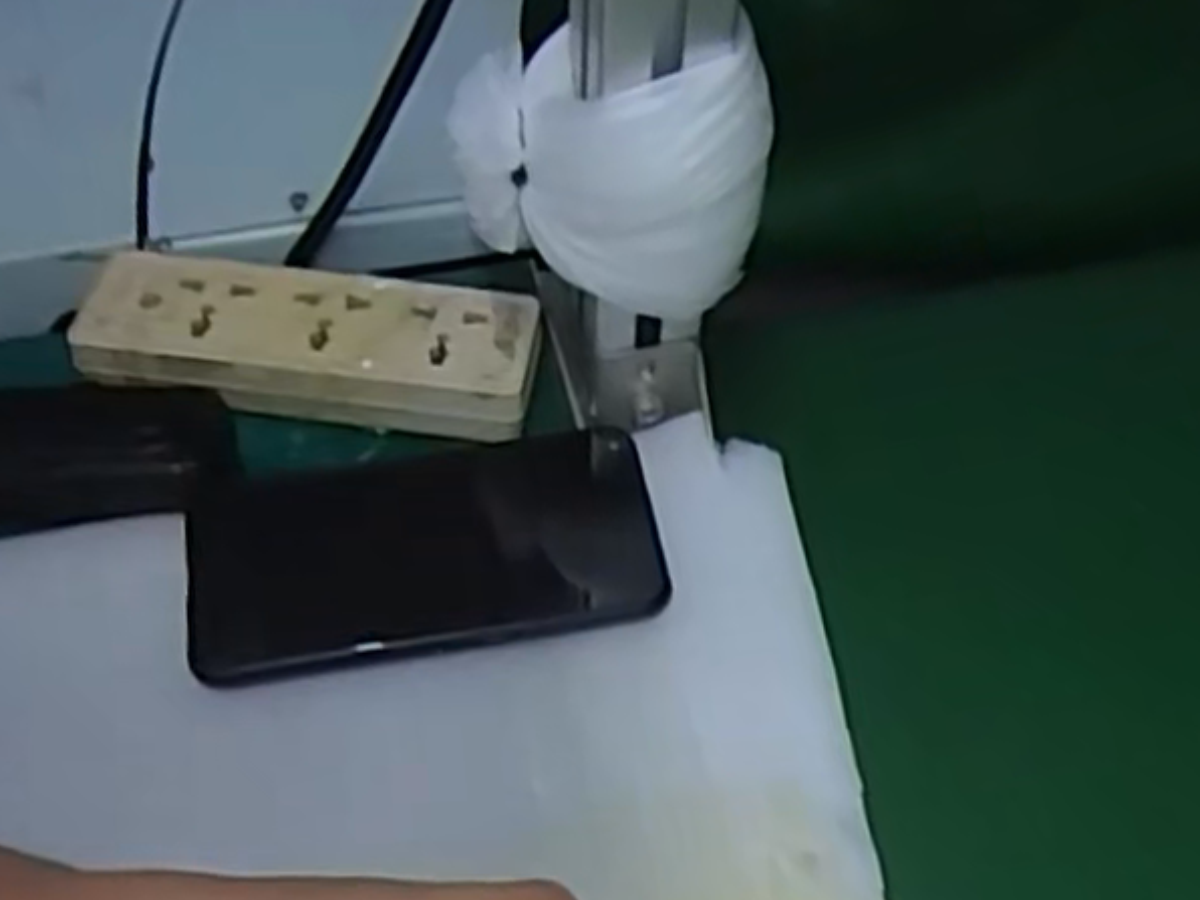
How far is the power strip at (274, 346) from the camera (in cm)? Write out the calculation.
Edges: (74, 317), (535, 373)
Real size ≈ 17.6 cm
Size in pixels = sqrt((535 - 74)^2 + (373 - 317)^2) = 464 px
Focal length ≈ 1400 px
Distance from the camera = focal length * real size / size in pixels = 1400 * 17.6 / 464 = 53.1 cm
